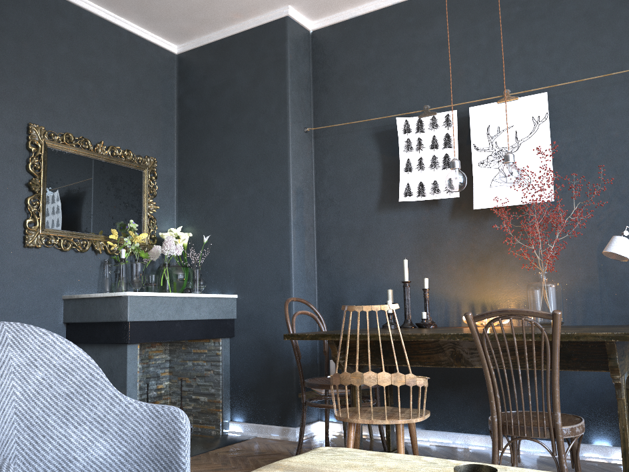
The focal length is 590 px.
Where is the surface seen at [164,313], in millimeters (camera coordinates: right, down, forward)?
(-929, 478, 3646)

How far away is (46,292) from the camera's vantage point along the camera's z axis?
3634mm

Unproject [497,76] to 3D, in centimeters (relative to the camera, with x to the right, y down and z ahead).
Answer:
(114, -99, 371)

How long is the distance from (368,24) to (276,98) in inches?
33.2

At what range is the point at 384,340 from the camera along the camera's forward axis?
2577 millimetres

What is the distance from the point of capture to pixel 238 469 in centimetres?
315

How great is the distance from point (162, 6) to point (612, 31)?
2907 millimetres

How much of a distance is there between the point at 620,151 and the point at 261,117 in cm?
233

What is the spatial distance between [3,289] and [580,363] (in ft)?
10.0

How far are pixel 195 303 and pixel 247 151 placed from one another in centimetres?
119

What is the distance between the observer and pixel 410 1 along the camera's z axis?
408 cm

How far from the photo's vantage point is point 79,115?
397 centimetres

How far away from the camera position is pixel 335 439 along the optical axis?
385 cm

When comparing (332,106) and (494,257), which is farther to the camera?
(332,106)

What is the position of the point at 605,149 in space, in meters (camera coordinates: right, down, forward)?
(1.63, -0.49, 3.34)

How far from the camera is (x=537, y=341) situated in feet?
8.14

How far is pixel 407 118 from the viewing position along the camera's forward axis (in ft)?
12.8

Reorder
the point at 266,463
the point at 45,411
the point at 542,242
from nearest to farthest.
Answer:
the point at 45,411
the point at 266,463
the point at 542,242

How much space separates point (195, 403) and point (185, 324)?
2.43ft

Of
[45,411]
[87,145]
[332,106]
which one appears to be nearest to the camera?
[45,411]

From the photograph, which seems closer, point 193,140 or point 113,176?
point 113,176

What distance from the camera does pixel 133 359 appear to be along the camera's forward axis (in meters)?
3.47

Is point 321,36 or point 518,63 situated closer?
point 518,63
